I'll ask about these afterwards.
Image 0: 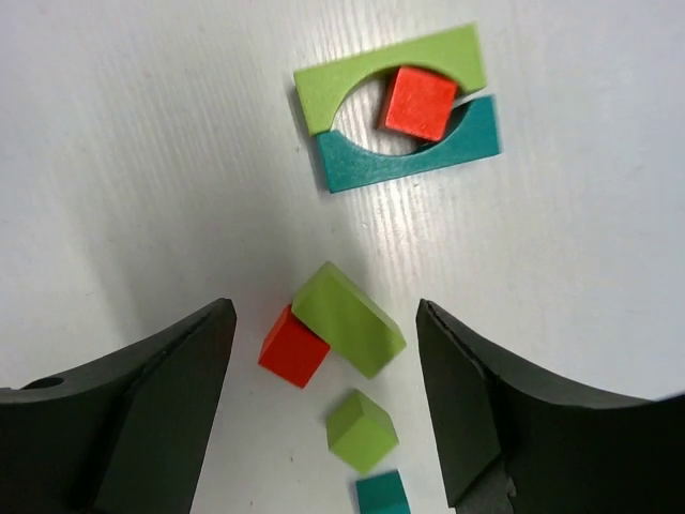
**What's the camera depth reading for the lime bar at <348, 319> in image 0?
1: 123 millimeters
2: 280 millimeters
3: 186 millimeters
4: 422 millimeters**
3

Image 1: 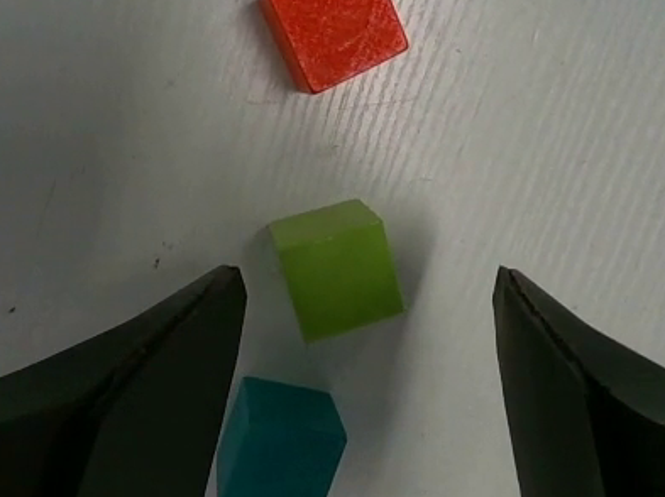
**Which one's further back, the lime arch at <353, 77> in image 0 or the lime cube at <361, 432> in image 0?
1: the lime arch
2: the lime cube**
2

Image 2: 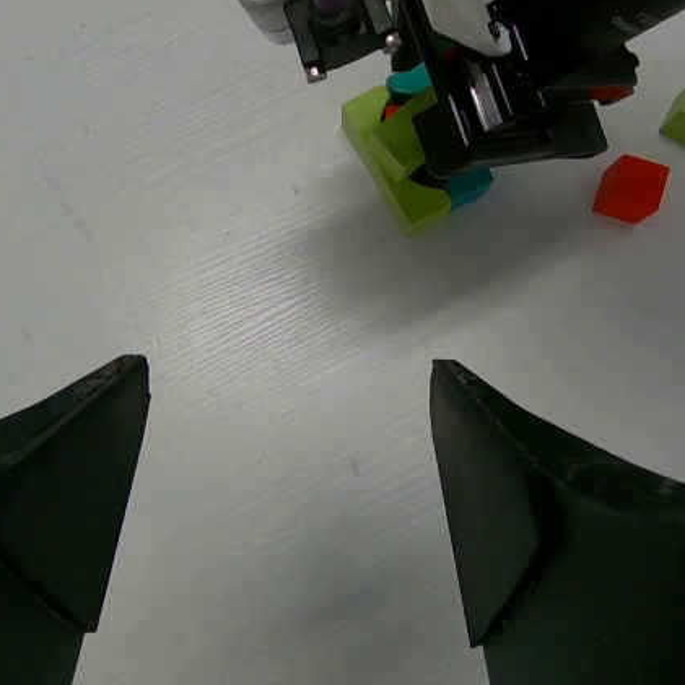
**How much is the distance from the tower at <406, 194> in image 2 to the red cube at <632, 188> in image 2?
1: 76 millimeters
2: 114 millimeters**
2

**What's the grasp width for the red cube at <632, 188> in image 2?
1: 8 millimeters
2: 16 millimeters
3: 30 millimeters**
3

